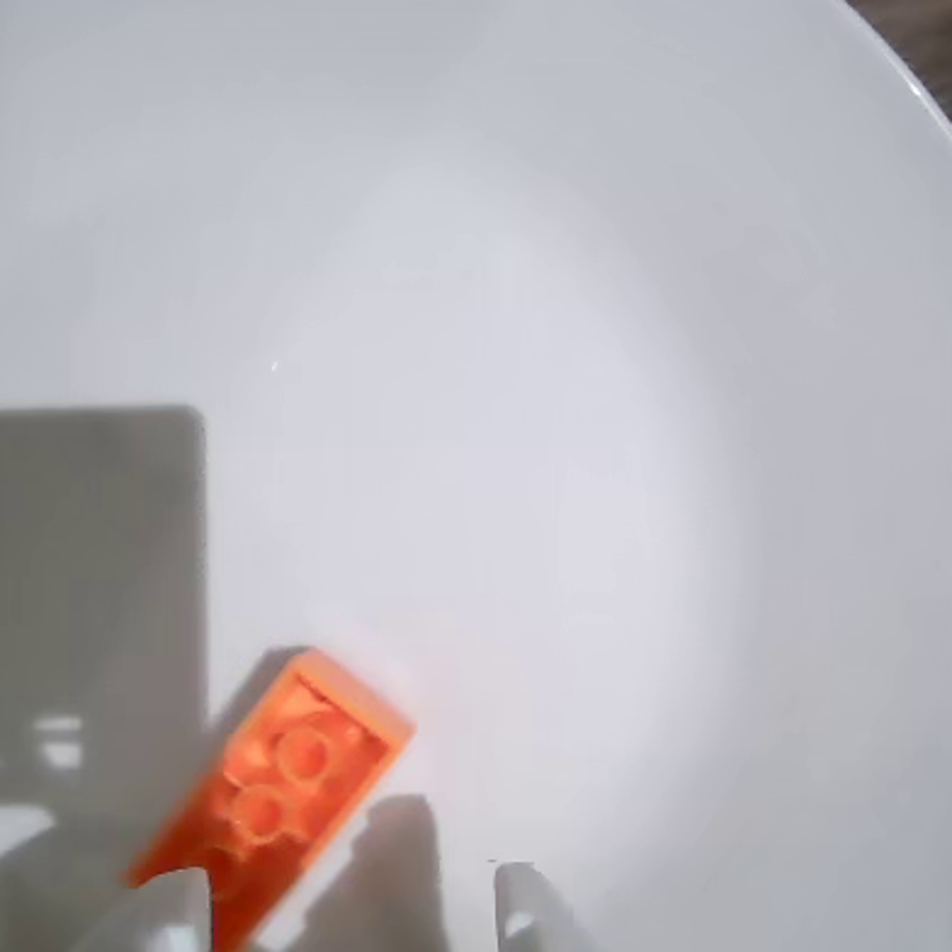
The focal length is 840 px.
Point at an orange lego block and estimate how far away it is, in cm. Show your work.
Pixel: (275, 795)
Edge pixels: (220, 766), (324, 849)
Size in the image = sqrt((324 - 220)^2 + (849 - 766)^2) = 133 px
Real size: about 1.8 cm
Distance = focal length * real size / size in the image = 840 * 1.8 / 133 = 11.4 cm
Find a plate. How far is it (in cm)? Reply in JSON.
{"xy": [698, 321], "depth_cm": 12.0}
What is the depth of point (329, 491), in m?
0.130
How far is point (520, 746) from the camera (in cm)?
12.2
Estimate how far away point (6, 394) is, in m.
0.135
